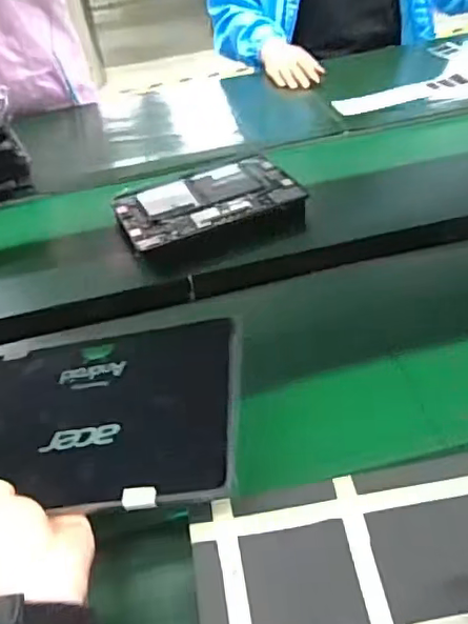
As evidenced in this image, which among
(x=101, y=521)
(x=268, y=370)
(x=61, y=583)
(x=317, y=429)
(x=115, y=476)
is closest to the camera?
(x=61, y=583)

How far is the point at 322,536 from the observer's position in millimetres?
443

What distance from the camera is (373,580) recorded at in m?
0.41

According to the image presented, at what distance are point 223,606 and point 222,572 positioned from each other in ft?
0.08

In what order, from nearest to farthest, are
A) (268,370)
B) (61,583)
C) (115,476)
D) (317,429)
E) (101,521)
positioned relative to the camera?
(61,583) < (115,476) < (101,521) < (317,429) < (268,370)

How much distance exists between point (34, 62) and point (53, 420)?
95.2cm

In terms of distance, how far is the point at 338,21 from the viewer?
146.5cm

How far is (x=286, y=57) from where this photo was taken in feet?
4.12

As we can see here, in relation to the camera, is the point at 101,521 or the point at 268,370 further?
the point at 268,370

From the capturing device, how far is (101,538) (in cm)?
49.3

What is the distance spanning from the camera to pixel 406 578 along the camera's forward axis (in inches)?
16.06

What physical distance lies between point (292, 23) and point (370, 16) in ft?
0.62

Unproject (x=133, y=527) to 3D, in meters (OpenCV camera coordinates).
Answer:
(-0.086, 0.185, 0.493)

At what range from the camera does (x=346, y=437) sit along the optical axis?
22.36 inches

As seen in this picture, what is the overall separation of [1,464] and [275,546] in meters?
0.23

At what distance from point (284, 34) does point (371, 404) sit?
1051mm

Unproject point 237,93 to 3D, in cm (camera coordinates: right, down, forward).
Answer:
(1.0, -50.8, 145.7)

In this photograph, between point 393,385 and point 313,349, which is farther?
point 313,349

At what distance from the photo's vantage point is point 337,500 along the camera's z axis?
461 mm

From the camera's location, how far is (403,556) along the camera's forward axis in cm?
42.1

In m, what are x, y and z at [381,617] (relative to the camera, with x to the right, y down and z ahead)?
(0.104, 0.215, 0.395)

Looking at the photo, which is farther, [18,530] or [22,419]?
[22,419]

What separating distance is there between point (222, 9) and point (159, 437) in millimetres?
1274
